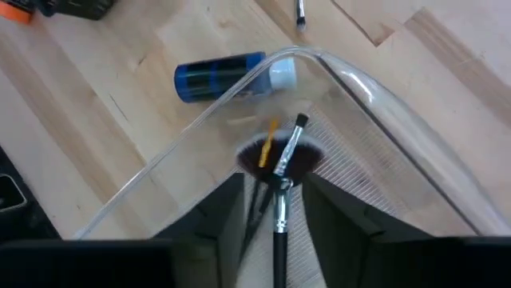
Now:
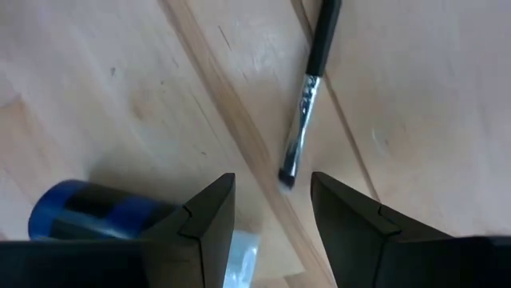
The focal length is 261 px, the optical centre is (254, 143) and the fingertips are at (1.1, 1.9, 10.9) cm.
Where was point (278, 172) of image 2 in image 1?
[296, 22]
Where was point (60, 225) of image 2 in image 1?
[190, 78]
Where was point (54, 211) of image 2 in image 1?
[184, 74]
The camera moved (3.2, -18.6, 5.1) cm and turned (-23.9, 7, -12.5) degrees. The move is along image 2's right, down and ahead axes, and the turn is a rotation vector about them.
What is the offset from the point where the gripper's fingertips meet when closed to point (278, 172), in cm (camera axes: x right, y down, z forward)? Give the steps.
Match in image 1: (296, 22)
Lens distortion: small
With the camera's turn undone = (296, 22) rotated by (23.9, -7, 12.5) degrees = (320, -133)
Parallax in y = -133 - 172 = -305 px
Pixels from centre = -133 - 143 = -276 px
Depth = (focal length * move down - pixels from centre * move ahead) / parallax = (261 * (-18.6) - (-276) * 5.1) / (-305) = (-4854.6 - (-1407.6)) / (-305) = -3447 / (-305) = 11.3 cm
Right of the camera = (x - centre x) * depth / focal length = (278 - 254) * 11.3 / 261 = 1.0 cm
Down from the camera = (y - centre y) * depth / focal length = (172 - 143) * 11.3 / 261 = 1.3 cm
From the fingertips = (right, down, depth) - fingertips = (1.0, 1.3, 11.3) - (1.1, 1.9, 10.9) = (-0.1, -0.6, 0.4) cm
Between the fingers? maybe
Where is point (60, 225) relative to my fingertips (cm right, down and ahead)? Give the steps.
Match in image 1: (190, 78)
Lens distortion: small
With the camera's turn undone = (190, 78) rotated by (23.9, -7, 12.5) degrees = (169, -88)
Parallax in y = -88 - 225 = -313 px
Pixels from centre = -88 - 143 = -231 px
Depth = (focal length * move down - pixels from centre * move ahead) / parallax = (261 * (-18.6) - (-231) * 5.1) / (-313) = (-4854.6 - (-1178.1)) / (-313) = -3676.5 / (-313) = 11.7 cm
Right of the camera = (x - centre x) * depth / focal length = (60 - 254) * 11.7 / 261 = -8.7 cm
Down from the camera = (y - centre y) * depth / focal length = (225 - 143) * 11.7 / 261 = 3.7 cm
From the fingertips = (right, down, depth) - fingertips = (-8.7, 3.7, 11.7) - (1.1, 1.9, 10.9) = (-9.8, 1.8, 0.8) cm
Between the fingers? no
